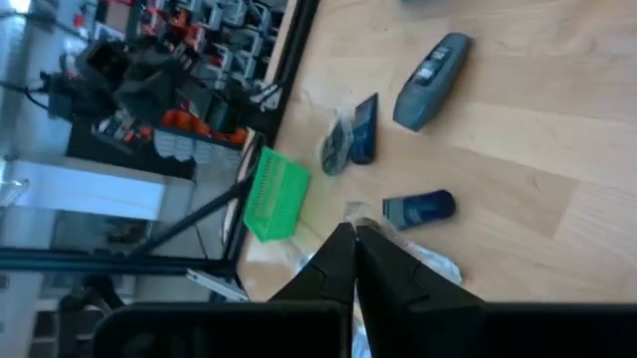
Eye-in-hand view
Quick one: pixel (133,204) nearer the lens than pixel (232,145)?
no

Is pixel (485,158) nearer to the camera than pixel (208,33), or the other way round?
pixel (485,158)

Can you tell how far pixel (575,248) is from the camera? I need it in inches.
9.0

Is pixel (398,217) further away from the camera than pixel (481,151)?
yes

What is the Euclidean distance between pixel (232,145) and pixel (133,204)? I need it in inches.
102.7

